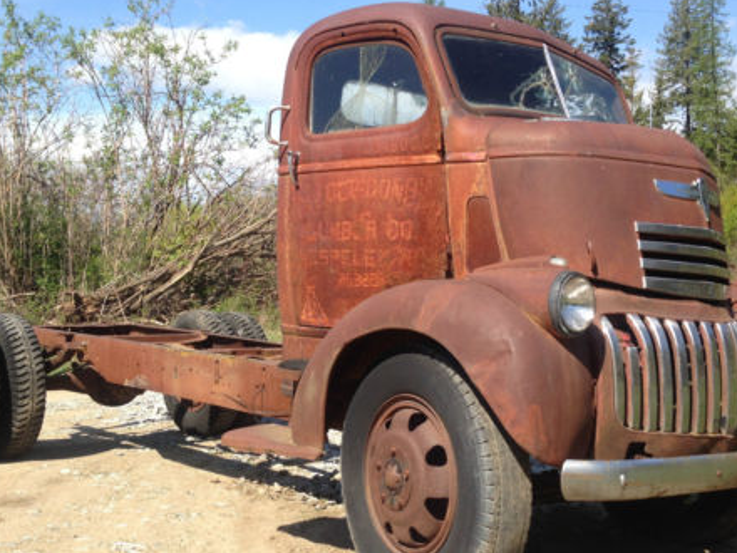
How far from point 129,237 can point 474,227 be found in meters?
10.6

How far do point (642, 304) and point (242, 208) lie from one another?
11.1m

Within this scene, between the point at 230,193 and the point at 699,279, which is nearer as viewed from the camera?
the point at 699,279

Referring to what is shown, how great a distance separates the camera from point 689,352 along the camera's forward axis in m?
3.66

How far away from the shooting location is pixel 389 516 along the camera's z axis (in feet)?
12.3

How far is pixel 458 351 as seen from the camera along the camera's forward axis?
134 inches

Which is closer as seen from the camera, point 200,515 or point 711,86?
point 200,515

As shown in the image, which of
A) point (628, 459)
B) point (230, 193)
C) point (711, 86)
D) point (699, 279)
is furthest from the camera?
point (711, 86)

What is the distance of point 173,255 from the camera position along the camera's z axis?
1408cm

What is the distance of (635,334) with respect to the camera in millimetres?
3546

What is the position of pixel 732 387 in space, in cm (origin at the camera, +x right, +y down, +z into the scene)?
(142, 43, 374)

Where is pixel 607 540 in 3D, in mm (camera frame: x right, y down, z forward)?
(1175, 1298, 4741)

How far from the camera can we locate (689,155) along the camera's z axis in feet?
13.7

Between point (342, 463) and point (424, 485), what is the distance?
1.71 feet

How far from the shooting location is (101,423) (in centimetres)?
795

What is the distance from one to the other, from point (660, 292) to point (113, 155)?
1168cm

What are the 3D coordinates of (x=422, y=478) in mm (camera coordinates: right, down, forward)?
(202, 749, 3576)

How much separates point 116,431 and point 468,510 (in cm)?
481

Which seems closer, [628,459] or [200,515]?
[628,459]

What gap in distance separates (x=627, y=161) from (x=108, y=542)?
2.91 m

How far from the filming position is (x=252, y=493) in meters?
5.50

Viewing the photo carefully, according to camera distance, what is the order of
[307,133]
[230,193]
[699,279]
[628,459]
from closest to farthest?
[628,459]
[699,279]
[307,133]
[230,193]

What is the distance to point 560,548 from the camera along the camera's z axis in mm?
4550
